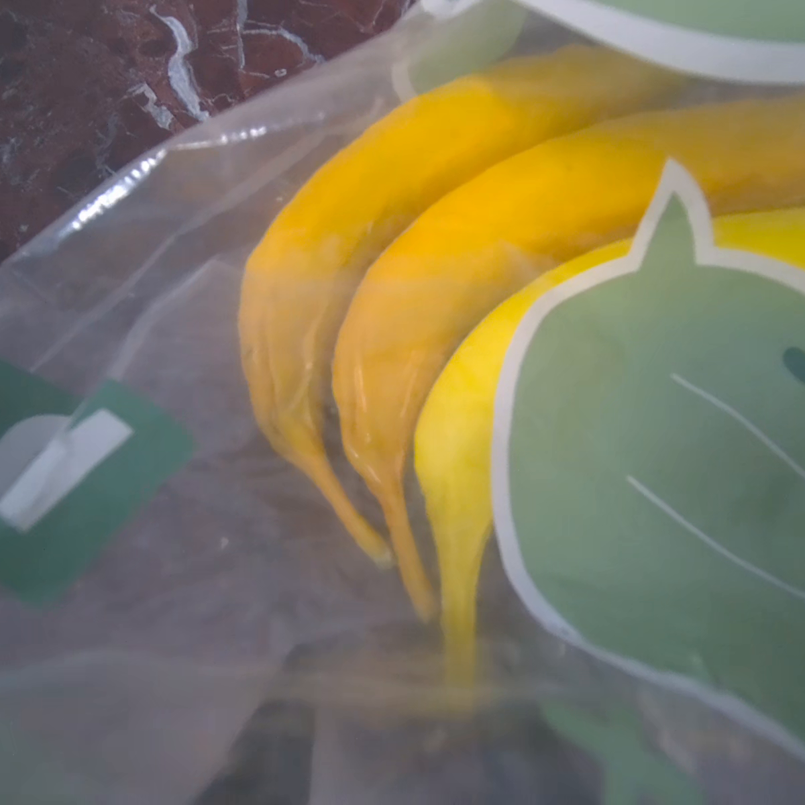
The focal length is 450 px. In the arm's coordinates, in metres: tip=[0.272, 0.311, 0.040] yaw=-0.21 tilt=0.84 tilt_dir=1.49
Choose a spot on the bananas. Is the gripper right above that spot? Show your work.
Bananas: at (460, 229)
Spot straight below the gripper: (411, 647)
Error right in the picture ≈ 0.018 m
Error up in the picture ≈ 0.090 m
Picture right, in the arm's axes = (cos(yaw), sin(yaw)) = (cos(-0.21), sin(-0.21)) = (0.978, -0.208)
Picture up, in the arm's axes = (-sin(yaw), cos(yaw)) = (0.208, 0.978)
Move = error right * picture right + error up * picture up = 0.018 * (0.978, -0.208) + 0.090 * (0.208, 0.978) = (0.036, 0.084) m
Goal = tip + move = (0.272, 0.311) + (0.036, 0.084) = (0.308, 0.395) m
Distance to move = sqrt(0.036^2 + 0.084^2) = 0.091 m
Lined up (within 0.02 m)? 0.091 >= 0.02, so no
